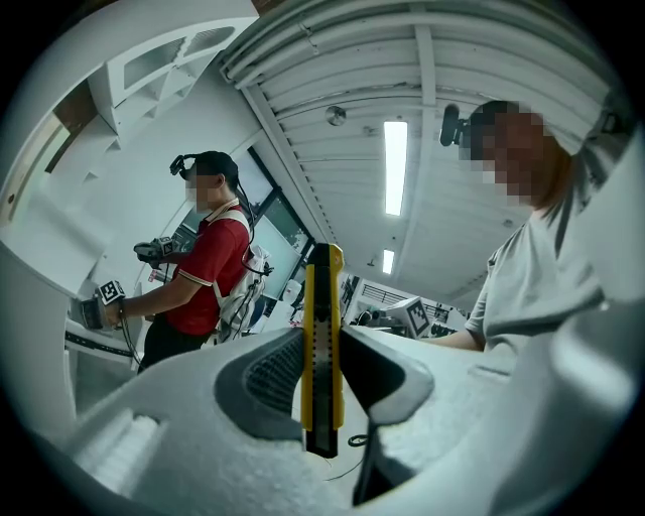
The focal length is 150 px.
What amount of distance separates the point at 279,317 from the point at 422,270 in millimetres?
3438

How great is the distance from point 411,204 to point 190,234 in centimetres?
303.9

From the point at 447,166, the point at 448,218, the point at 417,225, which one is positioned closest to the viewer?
the point at 447,166

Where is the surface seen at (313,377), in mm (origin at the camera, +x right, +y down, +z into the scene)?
(-6, 89, 93)

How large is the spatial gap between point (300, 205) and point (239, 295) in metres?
2.50

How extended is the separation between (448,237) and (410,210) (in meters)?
0.85

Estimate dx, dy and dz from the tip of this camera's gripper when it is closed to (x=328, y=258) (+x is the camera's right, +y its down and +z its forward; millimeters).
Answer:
(-3, -51, 21)

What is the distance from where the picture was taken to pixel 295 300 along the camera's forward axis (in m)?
2.99

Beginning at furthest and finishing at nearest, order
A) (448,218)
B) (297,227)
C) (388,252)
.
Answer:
(297,227) > (388,252) > (448,218)

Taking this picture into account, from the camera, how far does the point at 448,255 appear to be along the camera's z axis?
95.10 inches

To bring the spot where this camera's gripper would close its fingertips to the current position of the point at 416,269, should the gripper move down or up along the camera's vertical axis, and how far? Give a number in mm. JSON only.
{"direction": "down", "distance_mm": 302}

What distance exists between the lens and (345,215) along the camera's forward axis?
9.729 feet

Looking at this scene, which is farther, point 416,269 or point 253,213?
point 416,269

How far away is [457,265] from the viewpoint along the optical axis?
2.50 meters

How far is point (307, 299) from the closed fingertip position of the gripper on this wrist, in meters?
0.03

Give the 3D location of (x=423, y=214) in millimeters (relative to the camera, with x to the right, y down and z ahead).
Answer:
(1518, -615, 1977)

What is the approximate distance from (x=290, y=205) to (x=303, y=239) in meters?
0.96

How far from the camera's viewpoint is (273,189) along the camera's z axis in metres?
2.50

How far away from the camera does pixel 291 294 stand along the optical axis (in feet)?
9.86

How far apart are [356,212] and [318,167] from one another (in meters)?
1.04

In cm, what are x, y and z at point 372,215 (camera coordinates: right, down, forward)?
(90.4, -72.0, 259.4)

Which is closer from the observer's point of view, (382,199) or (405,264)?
(382,199)

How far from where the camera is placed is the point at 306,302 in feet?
0.38

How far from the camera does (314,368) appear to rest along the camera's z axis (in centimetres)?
9.6

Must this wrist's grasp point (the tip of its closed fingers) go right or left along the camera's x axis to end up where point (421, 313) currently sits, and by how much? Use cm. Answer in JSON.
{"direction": "right", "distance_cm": 17.0}

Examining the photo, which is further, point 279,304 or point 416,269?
point 416,269

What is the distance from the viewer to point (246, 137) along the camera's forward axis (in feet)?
4.93
